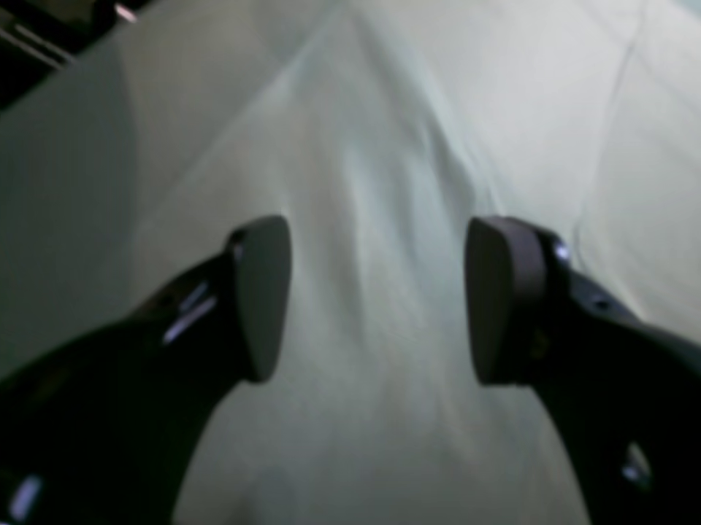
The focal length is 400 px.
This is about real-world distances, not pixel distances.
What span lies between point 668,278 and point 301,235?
26.4 cm

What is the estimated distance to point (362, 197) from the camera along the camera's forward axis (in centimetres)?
25.6

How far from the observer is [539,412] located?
219 mm

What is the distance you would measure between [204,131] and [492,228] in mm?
222

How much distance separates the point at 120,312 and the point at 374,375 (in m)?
0.133

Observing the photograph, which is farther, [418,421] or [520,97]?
[520,97]

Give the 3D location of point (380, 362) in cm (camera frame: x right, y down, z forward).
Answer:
(1.7, 5.5, 21.7)

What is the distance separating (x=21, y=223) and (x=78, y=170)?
0.132 ft

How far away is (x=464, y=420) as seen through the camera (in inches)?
8.34

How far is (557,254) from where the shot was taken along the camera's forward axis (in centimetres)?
7.9

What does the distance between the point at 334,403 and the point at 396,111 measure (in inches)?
8.10

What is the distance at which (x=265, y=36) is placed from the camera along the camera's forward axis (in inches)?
11.74

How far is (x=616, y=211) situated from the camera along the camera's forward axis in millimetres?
286

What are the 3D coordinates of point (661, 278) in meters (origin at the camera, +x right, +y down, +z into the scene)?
(0.226, 0.012, 0.268)

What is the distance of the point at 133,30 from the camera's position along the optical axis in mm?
283

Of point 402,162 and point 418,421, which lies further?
point 402,162

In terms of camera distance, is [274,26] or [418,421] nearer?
[418,421]

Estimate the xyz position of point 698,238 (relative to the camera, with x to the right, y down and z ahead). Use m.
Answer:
(0.272, -0.019, 0.287)

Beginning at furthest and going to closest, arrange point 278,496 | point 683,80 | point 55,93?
point 683,80 > point 55,93 > point 278,496

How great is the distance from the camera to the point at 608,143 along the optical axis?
12.25 inches

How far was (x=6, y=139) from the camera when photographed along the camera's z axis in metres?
0.239

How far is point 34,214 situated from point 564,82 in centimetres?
39.1

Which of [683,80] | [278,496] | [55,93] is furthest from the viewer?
[683,80]
